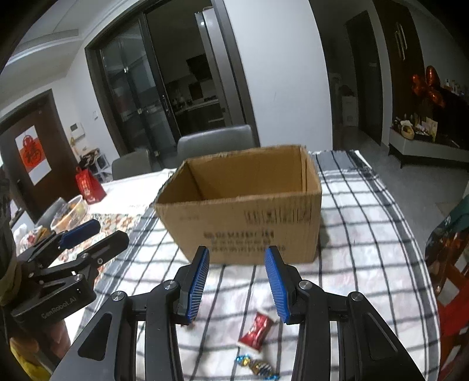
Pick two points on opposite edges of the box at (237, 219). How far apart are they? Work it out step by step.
Physical span ≈ 20.2 cm
Opposite edges: (236, 151), (239, 264)
Span in pixels = √((239 - 236)² + (264 - 151)²) = 113 px
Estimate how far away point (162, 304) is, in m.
0.065
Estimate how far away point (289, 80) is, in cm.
101.8
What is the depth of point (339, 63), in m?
2.169
